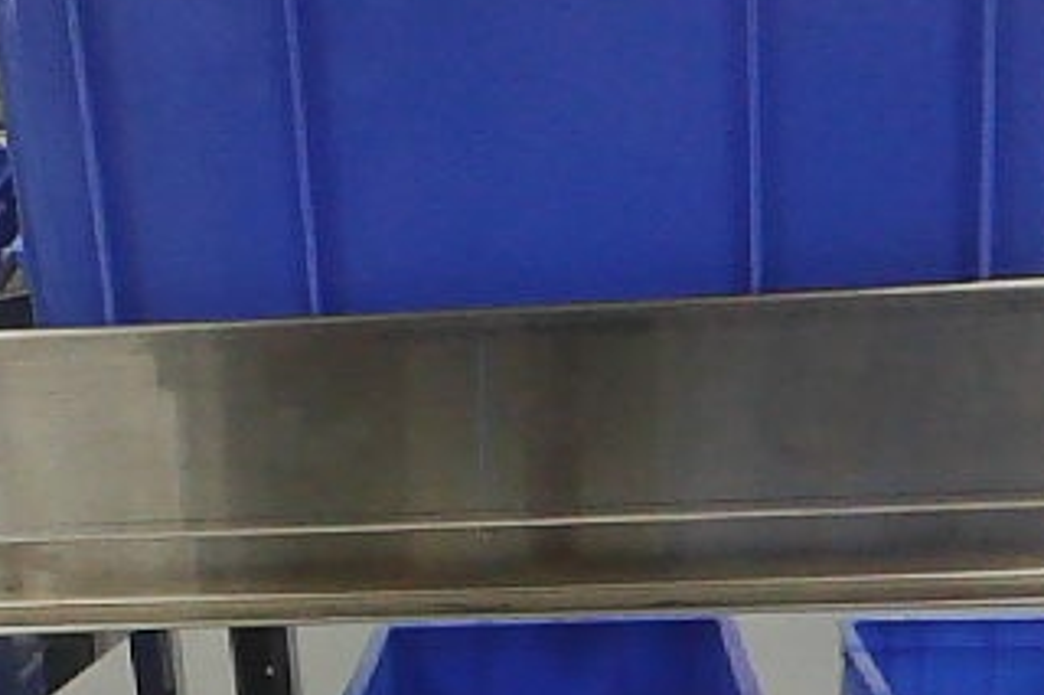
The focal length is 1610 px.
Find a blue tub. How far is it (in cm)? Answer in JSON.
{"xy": [510, 70], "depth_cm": 48.8}
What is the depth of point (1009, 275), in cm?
48.7
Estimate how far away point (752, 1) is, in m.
0.470
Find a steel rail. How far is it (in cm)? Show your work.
Position in the image: (608, 448)
Edge pixels: (607, 305), (622, 609)
Apparent size = √((622 - 607)² + (609 - 305)²) = 304 px
Real size ≈ 9.7 cm
Depth = focal length × real size / apparent size = 1610 × 9.7 / 304 = 51.4 cm
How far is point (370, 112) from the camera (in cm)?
49.5
